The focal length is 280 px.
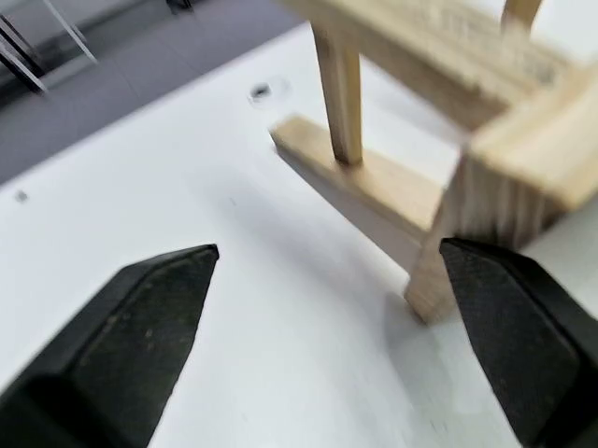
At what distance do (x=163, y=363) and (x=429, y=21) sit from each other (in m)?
0.140

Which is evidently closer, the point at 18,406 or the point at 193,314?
the point at 18,406

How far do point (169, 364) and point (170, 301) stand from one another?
1.6 cm

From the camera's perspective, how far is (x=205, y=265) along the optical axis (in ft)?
0.297

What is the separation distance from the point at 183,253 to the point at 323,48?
152mm

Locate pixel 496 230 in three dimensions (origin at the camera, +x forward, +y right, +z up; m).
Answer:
(0.075, 0.050, 0.002)

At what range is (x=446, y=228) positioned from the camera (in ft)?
0.308

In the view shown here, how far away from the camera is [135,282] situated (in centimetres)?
6.2

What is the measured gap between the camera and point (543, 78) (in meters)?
0.085

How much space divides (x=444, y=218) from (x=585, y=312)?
0.044 m

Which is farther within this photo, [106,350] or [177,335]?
[177,335]

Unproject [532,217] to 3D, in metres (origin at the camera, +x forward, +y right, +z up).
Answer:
(0.070, 0.055, 0.005)

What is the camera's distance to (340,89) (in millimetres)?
186

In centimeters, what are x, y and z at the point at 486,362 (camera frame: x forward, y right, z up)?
(7.3, 4.6, -3.2)

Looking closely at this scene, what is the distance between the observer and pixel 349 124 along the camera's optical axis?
0.205m

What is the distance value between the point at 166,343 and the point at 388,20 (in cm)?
13.1

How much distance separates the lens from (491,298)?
7.0 centimetres

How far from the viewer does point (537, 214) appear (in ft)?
0.225

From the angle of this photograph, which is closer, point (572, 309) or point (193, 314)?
point (572, 309)

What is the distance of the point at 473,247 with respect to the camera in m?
0.078

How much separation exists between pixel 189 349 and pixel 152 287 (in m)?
0.026
